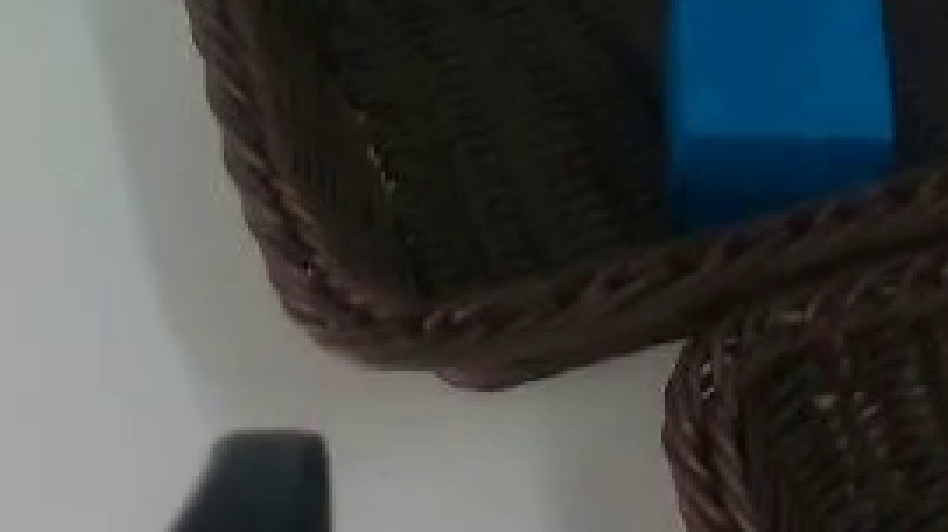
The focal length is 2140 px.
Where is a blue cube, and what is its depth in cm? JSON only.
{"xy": [778, 61], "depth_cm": 51.1}
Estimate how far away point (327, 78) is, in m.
0.575
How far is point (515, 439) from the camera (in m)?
0.524
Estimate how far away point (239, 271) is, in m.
0.562
